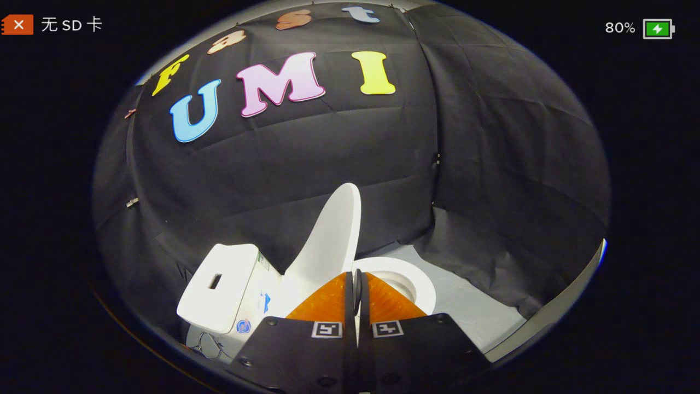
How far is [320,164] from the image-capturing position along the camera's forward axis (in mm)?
781

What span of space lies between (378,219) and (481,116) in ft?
2.83

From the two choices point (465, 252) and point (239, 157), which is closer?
point (239, 157)

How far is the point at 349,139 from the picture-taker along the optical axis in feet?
2.49

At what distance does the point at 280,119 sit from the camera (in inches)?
25.06

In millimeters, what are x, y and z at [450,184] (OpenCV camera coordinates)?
(544, -105, 901)

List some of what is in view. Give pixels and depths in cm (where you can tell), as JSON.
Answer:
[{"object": "pale grey floor", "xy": [471, 306]}, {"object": "white toilet", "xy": [230, 290], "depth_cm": 28.9}]

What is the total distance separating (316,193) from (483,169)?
0.84m

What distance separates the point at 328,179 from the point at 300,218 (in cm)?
27.5

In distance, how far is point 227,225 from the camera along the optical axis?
791mm

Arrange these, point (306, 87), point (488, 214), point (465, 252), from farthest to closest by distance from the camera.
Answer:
point (465, 252)
point (488, 214)
point (306, 87)

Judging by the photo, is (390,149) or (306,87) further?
(390,149)

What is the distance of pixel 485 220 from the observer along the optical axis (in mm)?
747

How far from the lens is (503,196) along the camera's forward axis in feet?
2.00

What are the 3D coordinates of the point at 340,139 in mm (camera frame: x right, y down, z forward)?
(-64, -311, 751)

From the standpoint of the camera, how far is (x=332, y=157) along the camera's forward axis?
780 millimetres

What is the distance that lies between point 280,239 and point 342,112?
828mm

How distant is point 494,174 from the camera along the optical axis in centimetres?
63.1
